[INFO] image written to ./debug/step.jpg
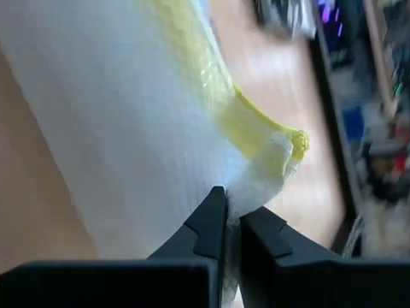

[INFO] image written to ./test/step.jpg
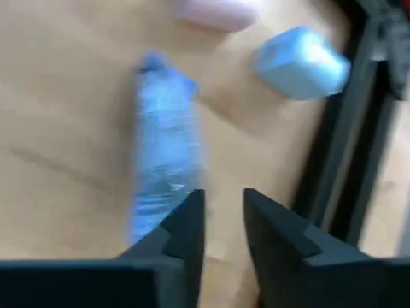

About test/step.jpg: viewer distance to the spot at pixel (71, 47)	13cm
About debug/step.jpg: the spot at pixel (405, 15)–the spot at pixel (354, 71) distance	56cm
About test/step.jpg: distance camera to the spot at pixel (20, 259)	13cm
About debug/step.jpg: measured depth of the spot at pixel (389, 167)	349cm
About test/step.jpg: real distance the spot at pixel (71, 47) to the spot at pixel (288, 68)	12cm
